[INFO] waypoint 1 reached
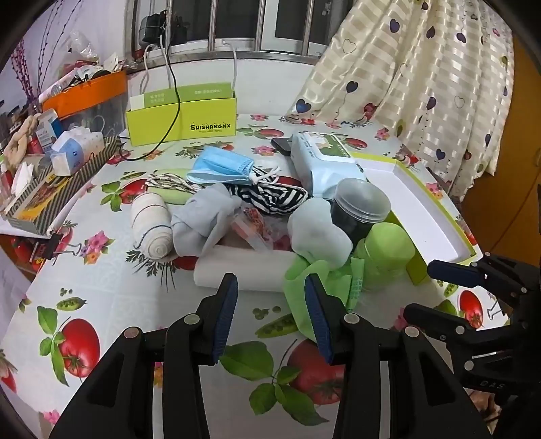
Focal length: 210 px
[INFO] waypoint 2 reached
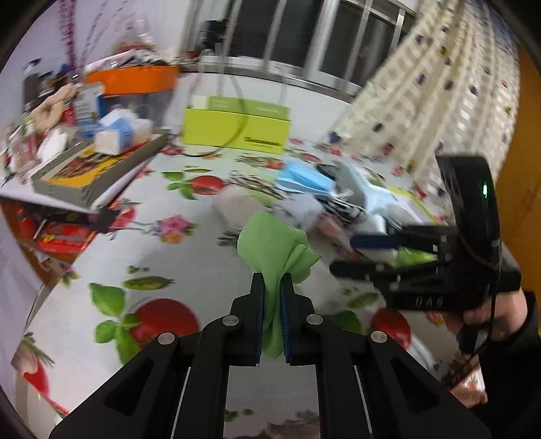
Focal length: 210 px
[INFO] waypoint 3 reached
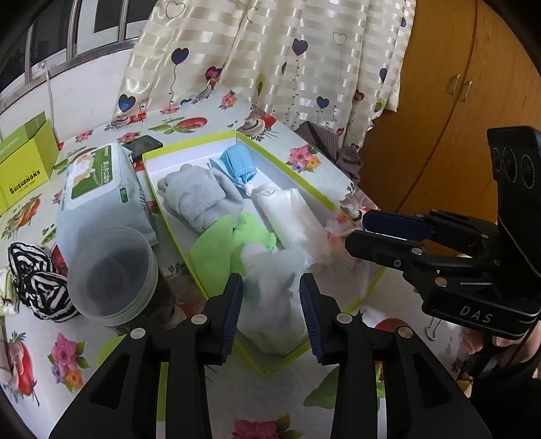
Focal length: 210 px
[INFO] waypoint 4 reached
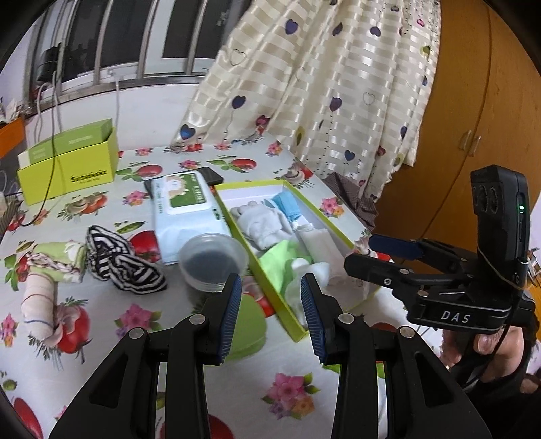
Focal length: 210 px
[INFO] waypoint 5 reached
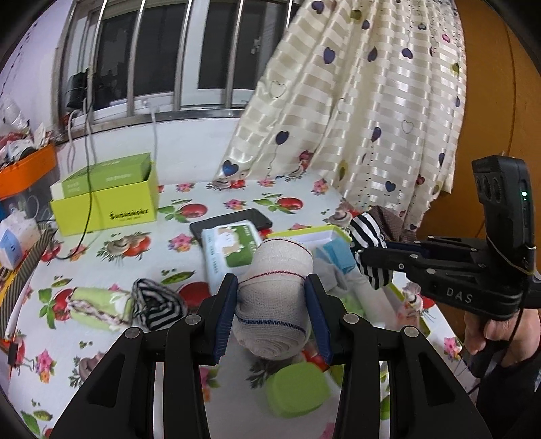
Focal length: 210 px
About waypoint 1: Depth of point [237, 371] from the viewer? 13.7 centimeters
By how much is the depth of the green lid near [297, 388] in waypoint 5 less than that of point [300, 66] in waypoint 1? 34.7 centimeters
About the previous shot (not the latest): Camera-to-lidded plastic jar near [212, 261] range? 19.9 centimeters
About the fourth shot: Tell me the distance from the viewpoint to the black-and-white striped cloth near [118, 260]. 19.5 centimeters
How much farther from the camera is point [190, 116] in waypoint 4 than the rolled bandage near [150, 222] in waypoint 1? 31.1 centimeters
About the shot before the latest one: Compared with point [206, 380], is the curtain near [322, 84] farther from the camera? yes
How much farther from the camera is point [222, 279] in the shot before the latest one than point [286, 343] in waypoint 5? 8.3 centimeters
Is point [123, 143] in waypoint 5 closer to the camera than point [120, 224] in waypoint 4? no
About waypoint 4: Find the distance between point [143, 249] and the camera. 25.3 centimeters
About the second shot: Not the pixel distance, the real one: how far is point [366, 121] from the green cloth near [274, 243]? 70.0 centimeters
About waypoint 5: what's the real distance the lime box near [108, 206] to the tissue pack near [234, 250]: 31.0 centimeters
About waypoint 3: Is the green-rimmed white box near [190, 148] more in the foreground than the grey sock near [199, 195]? no
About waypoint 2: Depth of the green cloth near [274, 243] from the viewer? 11.9 centimeters
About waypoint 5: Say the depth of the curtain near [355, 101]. 53.8 centimeters
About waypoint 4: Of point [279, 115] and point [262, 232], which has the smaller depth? point [262, 232]
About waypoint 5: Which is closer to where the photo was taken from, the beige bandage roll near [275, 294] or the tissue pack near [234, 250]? the beige bandage roll
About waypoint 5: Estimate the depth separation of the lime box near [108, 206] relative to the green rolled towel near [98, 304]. 15.3 centimeters
